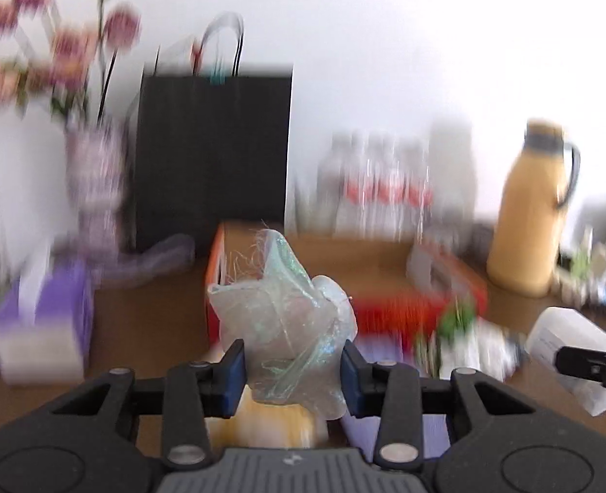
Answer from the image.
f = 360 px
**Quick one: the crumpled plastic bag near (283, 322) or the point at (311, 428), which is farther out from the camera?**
point at (311, 428)

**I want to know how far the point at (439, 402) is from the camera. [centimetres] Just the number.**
9.1

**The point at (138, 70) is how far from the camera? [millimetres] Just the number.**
581

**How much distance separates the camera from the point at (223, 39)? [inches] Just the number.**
23.1

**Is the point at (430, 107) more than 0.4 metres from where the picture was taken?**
Yep

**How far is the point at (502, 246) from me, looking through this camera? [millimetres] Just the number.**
620

